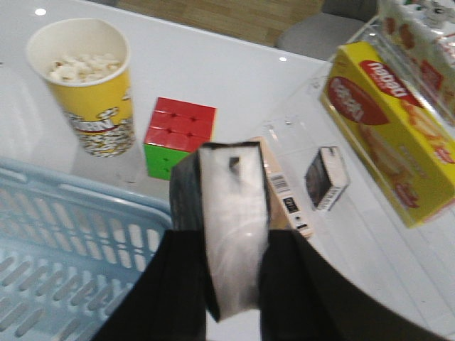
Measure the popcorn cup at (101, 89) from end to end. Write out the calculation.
Real span ≈ 19.3 cm
Edges: (59, 21), (133, 140)
Span in the image = √((133 - 59)² + (140 - 21)²) = 140 px
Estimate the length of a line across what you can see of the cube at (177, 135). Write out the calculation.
Real span ≈ 12.0 cm
Edges: (168, 179), (185, 101)
Span in the image = √((185 - 168)² + (179 - 101)²) = 80 px
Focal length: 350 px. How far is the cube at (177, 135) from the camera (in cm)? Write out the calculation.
Depth = focal length × real span / span in the image = 350 × 12.0 / 80 = 52.5 cm
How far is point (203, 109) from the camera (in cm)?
51.1
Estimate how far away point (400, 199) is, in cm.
37.6
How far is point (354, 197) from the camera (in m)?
0.568
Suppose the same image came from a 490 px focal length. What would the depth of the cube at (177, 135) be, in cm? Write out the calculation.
Depth = focal length × real span / span in the image = 490 × 12.0 / 80 = 73.5 cm
